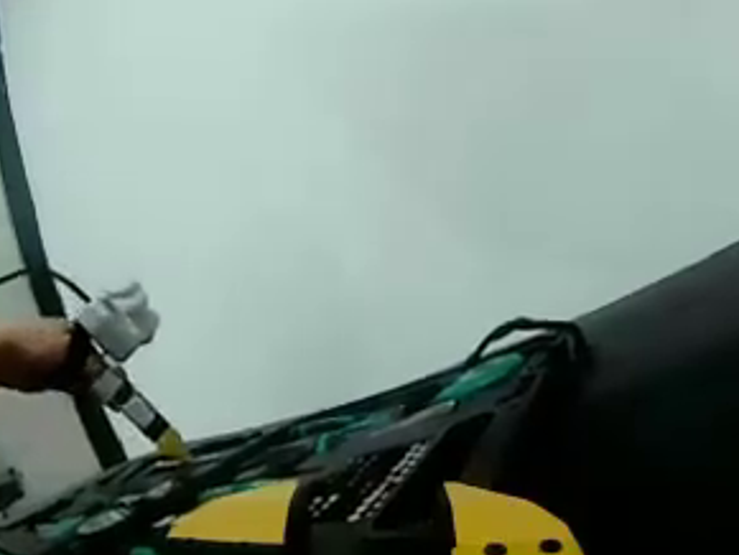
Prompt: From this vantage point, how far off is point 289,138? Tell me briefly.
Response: 67.8 cm, roughly.

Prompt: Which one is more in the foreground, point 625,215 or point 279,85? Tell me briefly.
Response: The nearer one is point 625,215.

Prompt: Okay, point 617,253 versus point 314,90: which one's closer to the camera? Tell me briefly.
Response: Point 617,253 is nearer.

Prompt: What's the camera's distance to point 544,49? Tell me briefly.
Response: It's about 50.1 cm away.

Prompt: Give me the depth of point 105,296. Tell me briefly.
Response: The depth is 47.1 cm.

